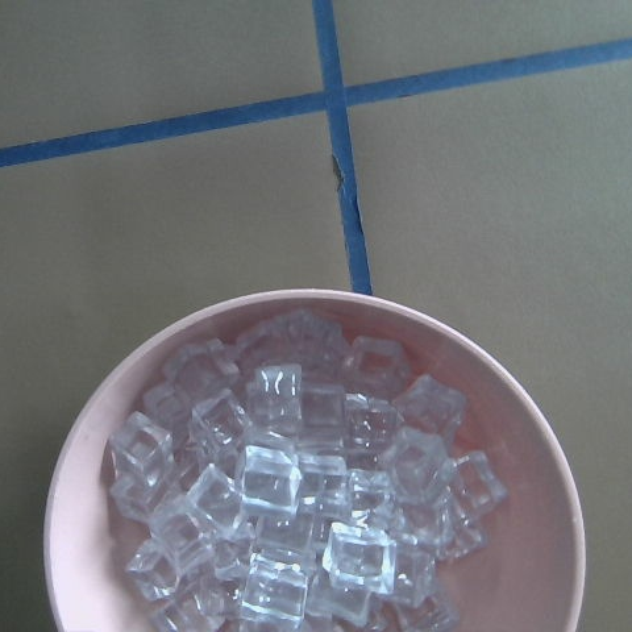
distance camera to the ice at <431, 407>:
270 mm
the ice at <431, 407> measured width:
28 mm
